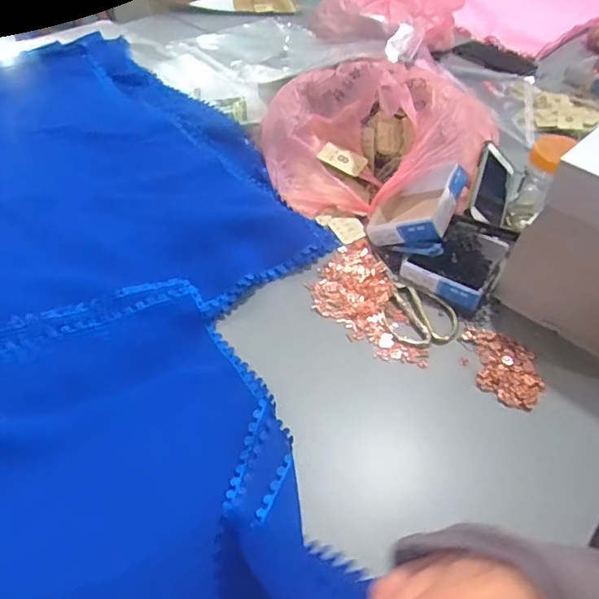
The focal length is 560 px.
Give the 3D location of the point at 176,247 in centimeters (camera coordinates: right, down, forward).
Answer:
(-14.4, -6.1, 65.0)

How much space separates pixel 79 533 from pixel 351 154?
55.9 cm

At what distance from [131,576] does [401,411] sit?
298 millimetres

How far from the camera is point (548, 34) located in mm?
1143

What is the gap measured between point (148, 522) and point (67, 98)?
659mm

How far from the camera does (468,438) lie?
55.7 centimetres

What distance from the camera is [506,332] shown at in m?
0.626

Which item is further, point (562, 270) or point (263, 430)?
point (562, 270)

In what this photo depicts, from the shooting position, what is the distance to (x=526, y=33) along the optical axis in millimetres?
1214

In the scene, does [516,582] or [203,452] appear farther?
[203,452]

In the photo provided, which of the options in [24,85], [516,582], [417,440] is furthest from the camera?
[24,85]

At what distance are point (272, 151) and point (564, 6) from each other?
754 mm

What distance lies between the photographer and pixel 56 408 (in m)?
0.528

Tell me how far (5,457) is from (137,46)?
806 mm

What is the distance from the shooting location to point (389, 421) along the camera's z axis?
0.577 m

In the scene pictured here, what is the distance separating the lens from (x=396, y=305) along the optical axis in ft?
2.090

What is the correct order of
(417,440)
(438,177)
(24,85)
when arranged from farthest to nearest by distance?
(24,85)
(438,177)
(417,440)

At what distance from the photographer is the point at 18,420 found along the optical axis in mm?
514

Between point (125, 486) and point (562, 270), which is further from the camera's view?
point (562, 270)

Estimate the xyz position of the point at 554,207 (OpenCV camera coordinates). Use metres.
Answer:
(0.259, -0.094, 0.563)

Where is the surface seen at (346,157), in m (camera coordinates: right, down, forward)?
(0.064, -0.194, 0.759)

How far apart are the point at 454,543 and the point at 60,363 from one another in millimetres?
438

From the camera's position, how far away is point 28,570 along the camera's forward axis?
18.55 inches
